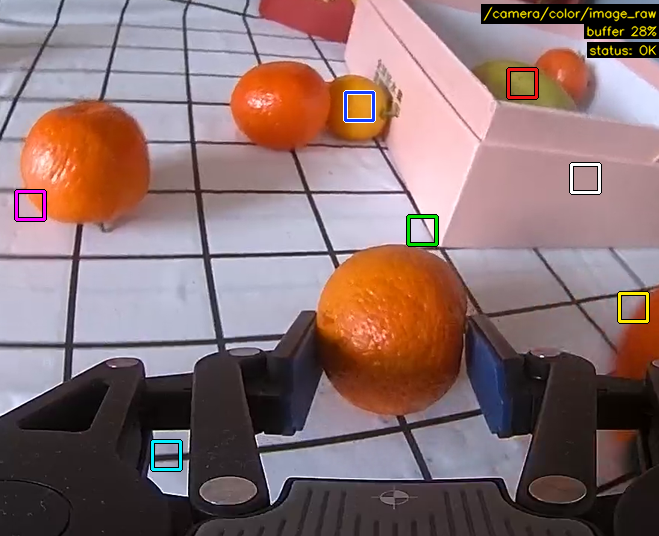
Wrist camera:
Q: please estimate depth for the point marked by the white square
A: 0.211 metres
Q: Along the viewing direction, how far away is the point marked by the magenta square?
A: 0.192 metres
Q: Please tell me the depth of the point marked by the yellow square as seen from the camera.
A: 0.217 metres
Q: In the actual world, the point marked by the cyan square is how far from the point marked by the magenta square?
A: 0.117 metres
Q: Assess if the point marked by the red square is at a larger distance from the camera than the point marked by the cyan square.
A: Yes
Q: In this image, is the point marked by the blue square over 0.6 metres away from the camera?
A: No
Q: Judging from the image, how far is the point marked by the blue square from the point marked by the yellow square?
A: 0.160 metres
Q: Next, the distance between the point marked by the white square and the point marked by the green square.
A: 0.072 metres
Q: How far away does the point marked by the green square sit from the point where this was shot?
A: 0.232 metres
